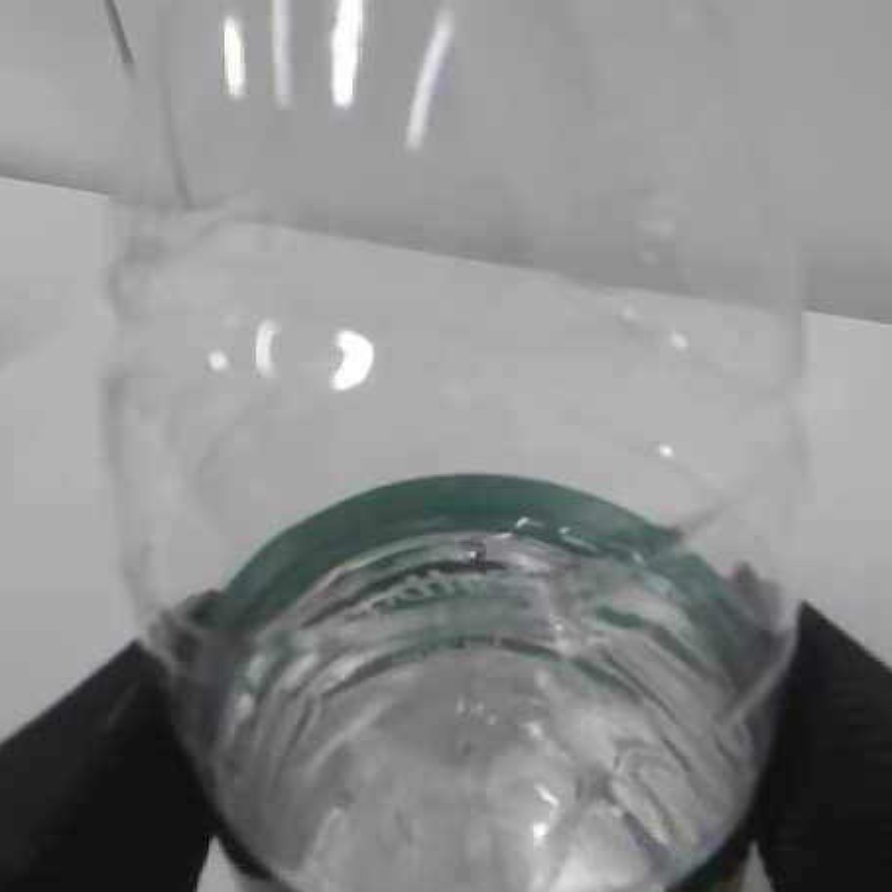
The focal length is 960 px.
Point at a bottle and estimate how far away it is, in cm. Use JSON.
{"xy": [453, 359], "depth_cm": 31.5}
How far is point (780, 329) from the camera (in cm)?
29.9
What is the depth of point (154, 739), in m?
0.09
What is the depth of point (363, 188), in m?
0.39
